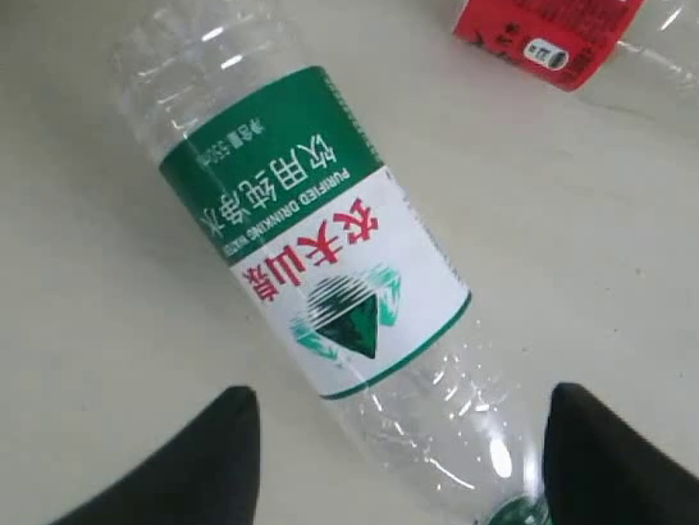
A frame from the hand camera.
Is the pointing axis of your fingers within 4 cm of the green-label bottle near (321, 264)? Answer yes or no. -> yes
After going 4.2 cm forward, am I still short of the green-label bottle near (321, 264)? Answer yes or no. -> yes
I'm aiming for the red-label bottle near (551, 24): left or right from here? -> right
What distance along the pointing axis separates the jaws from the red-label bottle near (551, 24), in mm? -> about 93 mm
